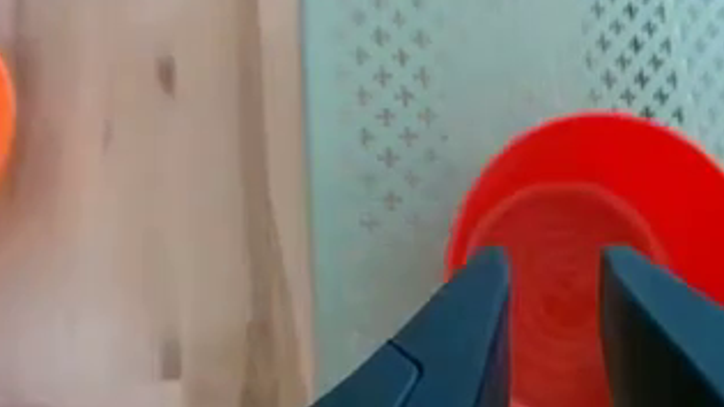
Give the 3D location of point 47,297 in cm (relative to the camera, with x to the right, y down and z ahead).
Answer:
(-14.5, 4.4, 38.6)

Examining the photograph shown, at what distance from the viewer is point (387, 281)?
273 mm

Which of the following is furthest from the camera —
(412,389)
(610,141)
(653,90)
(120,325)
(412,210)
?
(120,325)

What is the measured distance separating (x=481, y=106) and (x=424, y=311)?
21.9cm

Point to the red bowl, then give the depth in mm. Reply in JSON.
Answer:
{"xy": [557, 260], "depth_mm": 277}

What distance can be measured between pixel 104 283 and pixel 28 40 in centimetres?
13.1

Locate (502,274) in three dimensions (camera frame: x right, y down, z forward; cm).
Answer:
(1.8, 0.9, 9.4)

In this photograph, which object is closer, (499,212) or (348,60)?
(499,212)

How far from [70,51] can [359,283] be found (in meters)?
0.230

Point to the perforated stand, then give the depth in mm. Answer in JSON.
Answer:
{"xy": [527, 3], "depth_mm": 305}

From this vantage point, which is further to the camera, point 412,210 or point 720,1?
point 720,1

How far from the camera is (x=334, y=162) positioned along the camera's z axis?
279mm

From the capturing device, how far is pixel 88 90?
409 millimetres

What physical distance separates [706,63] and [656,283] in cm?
26.7

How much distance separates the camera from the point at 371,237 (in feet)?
0.903

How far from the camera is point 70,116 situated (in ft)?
1.329

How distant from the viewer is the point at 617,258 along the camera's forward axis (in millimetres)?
97

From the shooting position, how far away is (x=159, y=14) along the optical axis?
1.386ft

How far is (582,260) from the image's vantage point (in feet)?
0.913
